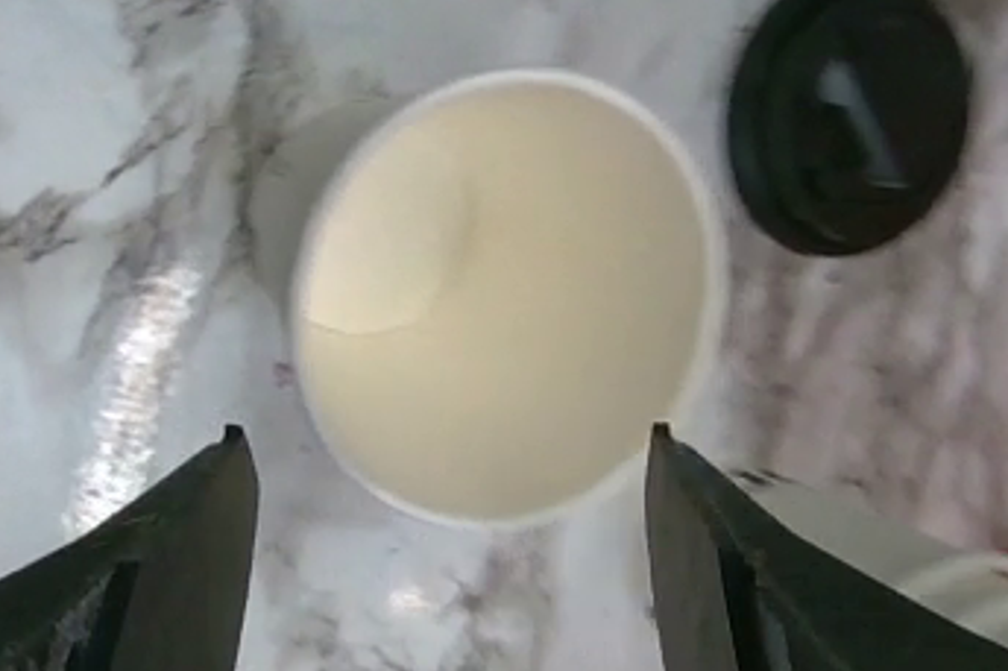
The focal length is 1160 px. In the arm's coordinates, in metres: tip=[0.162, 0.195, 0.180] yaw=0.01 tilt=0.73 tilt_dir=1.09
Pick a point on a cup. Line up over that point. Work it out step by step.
Cup: pixel (490, 256)
Going straight down, the gripper lands at: (216, 252)
Offset right in the image ≈ 0.071 m
Offset up in the image ≈ -0.005 m
Image right, in the arm's axes = (cos(yaw), sin(yaw)) = (cos(0.01), sin(0.01)) = (1.000, 0.010)
Image up, in the arm's axes = (-sin(yaw), cos(yaw)) = (-0.010, 1.000)
Move = offset right × image right + offset up × image up = 0.071 × (1.000, 0.010) + (-0.005) × (-0.010, 1.000) = (0.071, -0.004) m
New position = tip + move = (0.162, 0.195) + (0.071, -0.004) = (0.233, 0.191) m
Distance to move = √(0.071² + (-0.004)²) = 0.071 m
Lined up before moving (within 0.02 m)? 0.071 ≥ 0.02, so no
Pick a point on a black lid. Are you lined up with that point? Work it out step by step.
Black lid: pixel (848, 106)
Going straight down, the gripper lands at: (216, 252)
Offset right in the image ≈ 0.188 m
Offset up in the image ≈ 0.033 m
Image right, in the arm's axes = (cos(yaw), sin(yaw)) = (cos(0.01), sin(0.01)) = (1.000, 0.010)
Image up, in the arm's axes = (-sin(yaw), cos(yaw)) = (-0.010, 1.000)
Move = offset right × image right + offset up × image up = 0.188 × (1.000, 0.010) + 0.033 × (-0.010, 1.000) = (0.188, 0.035) m
New position = tip + move = (0.162, 0.195) + (0.188, 0.035) = (0.350, 0.230) m
Distance to move = √(0.188² + 0.035²) = 0.191 m
Lined up (within 0.02 m)? 0.191 ≥ 0.02, so no
